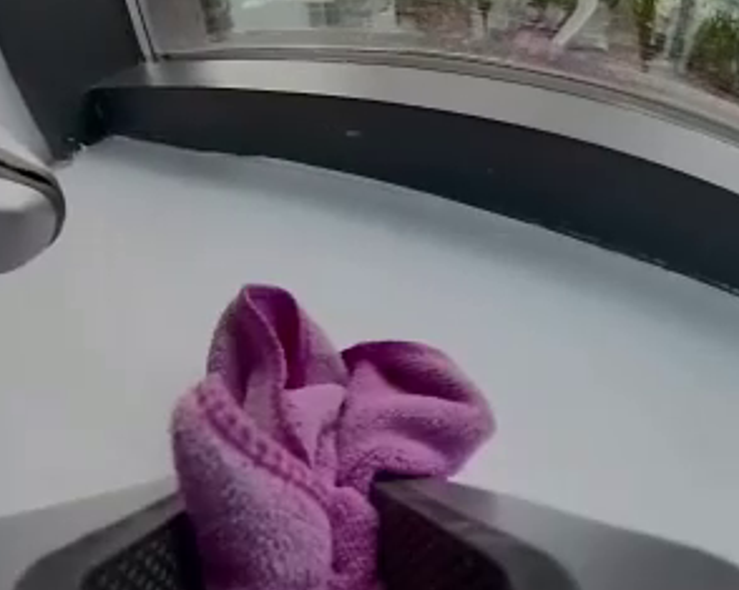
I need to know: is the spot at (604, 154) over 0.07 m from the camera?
yes
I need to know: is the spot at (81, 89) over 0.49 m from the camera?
no
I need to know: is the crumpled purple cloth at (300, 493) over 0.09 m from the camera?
no
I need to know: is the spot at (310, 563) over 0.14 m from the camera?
no
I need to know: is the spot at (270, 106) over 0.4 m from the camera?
no
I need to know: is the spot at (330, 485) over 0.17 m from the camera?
no
